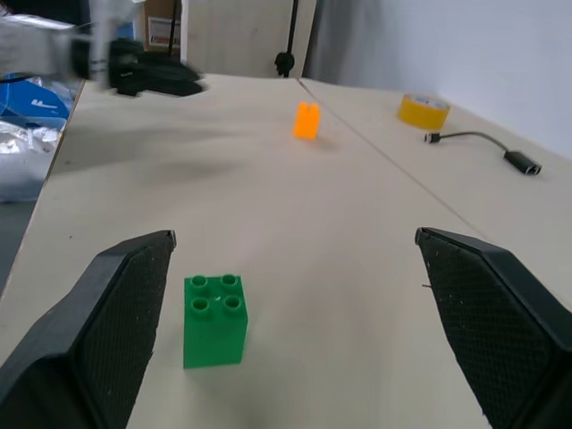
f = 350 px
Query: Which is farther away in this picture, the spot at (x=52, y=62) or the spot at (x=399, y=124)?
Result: My answer is the spot at (x=399, y=124).
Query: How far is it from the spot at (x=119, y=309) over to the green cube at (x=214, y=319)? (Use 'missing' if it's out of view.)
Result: About 0.110 meters.
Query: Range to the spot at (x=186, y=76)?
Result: About 0.370 meters from the camera.
